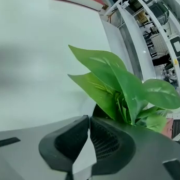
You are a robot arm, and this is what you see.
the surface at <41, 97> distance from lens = 16.8 cm
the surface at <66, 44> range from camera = 20.8 cm
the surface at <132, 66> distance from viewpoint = 160.0 cm
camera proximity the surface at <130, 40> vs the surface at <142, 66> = the surface at <142, 66>
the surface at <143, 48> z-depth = 103.7 cm
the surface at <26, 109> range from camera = 14.8 cm
